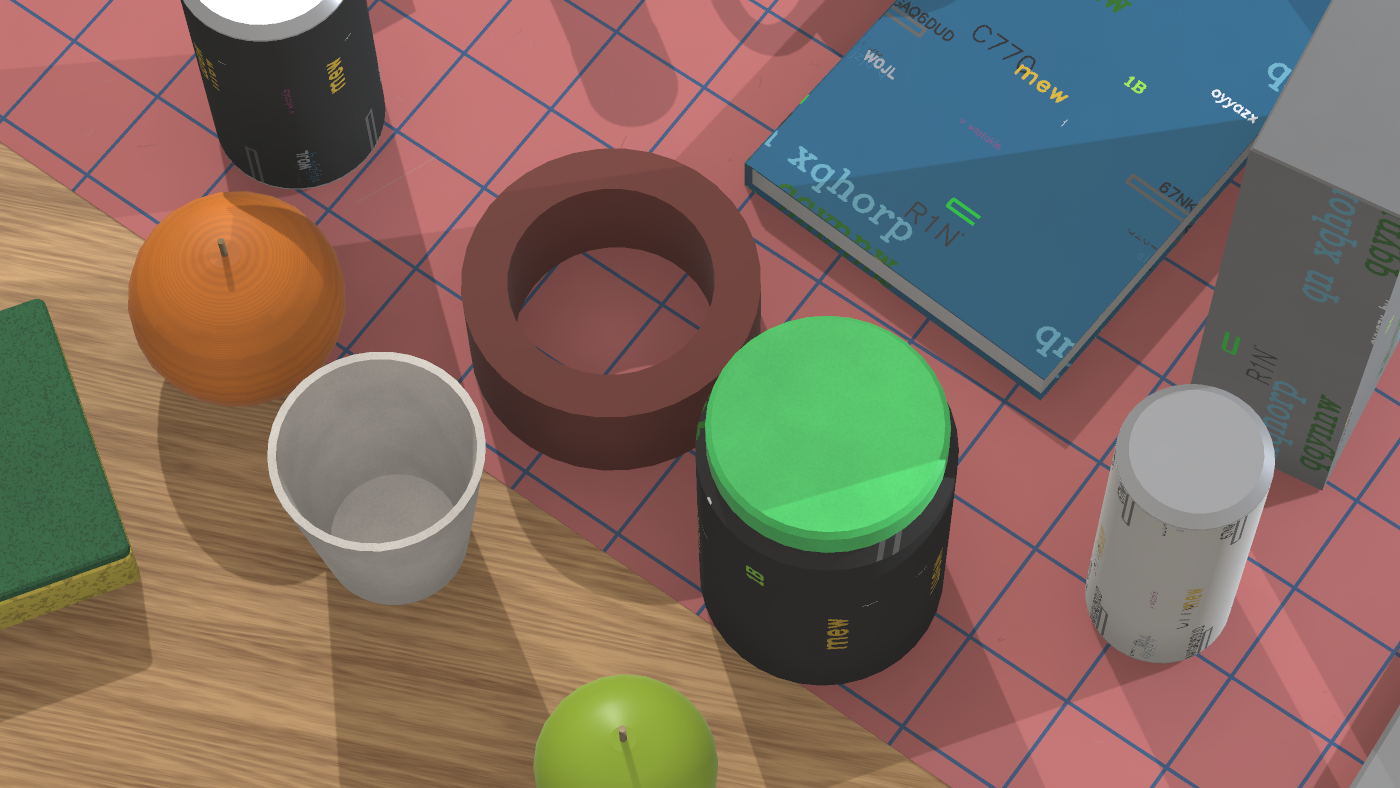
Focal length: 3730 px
Operator: Are the camera and pixel (823,383) separated by more than 5.9 feet? Answer yes or no.
Robot: No
Operator: What distance separates the can @ (1177,521) from the camera?
Robot: The distance between the camera and the can @ (1177,521) comes out to 4.0 feet.
Operator: How far is the cup @ (381,472) away from the can @ (1177,521)?
Robot: Taking depth into account, the cup @ (381,472) and the can @ (1177,521) are 1.0 feet apart.
Operator: In this image, is the jar @ (824,499) over 6.4 feet away from the camera? Answer yes or no.
Robot: No
